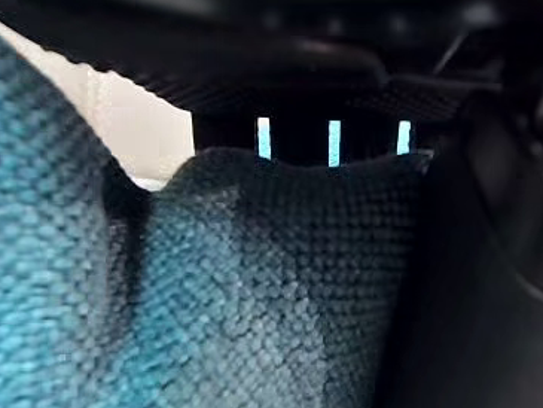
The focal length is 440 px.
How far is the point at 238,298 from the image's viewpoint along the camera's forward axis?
0.190ft

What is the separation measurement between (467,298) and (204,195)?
0.120ft

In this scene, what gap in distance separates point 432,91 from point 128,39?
41mm

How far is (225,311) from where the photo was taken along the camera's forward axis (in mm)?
58

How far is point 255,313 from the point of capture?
0.06m

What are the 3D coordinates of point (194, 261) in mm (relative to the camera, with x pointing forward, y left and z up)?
(59, 10, -8)

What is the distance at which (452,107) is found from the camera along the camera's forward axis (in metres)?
0.07

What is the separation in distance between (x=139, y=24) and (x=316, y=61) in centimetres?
2.1

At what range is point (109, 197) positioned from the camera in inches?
2.42

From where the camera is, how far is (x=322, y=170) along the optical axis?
6.4 centimetres

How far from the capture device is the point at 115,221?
0.200 ft

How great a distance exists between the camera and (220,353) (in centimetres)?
5.8

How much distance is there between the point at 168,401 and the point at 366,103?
0.168 ft

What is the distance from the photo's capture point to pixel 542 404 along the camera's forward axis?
47 millimetres

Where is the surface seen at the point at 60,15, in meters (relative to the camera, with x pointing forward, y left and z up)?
(0.058, 0.025, 0.022)

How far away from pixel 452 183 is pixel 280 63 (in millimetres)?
27

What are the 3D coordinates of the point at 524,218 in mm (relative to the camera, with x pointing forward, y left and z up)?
(44, -27, -1)
